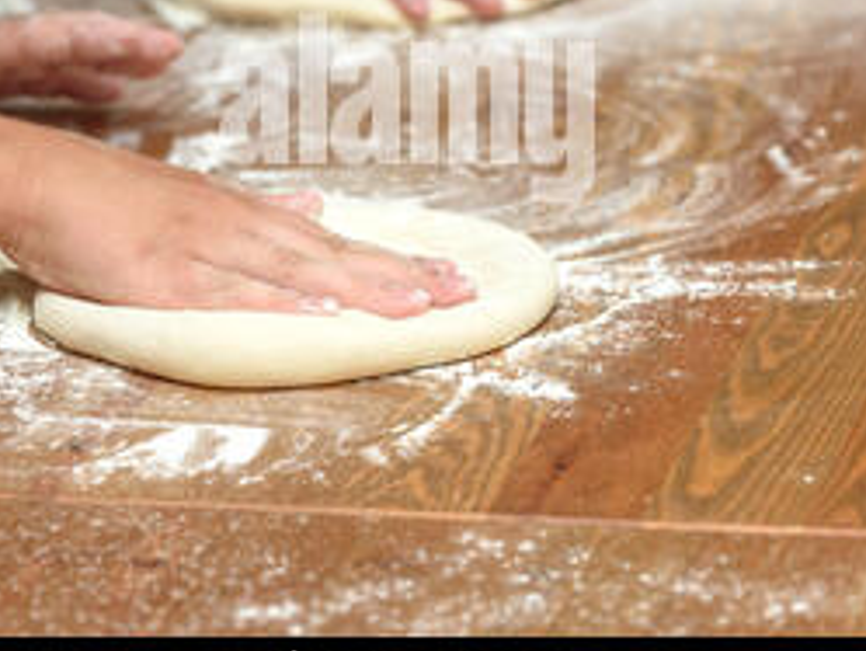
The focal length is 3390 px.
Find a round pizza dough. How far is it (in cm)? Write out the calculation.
Position in the image: (328, 339)
Edge pixels: (64, 346), (551, 276)
Apparent span = sqrt((551 - 64)**2 + (346 - 276)**2) = 492 px
Actual span ~ 17.5 cm
Depth = focal length * actual span / apparent span = 3390 * 17.5 / 492 = 120.6 cm
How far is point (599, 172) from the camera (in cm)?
136.7
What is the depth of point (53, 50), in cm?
140.3
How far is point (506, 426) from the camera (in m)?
1.176
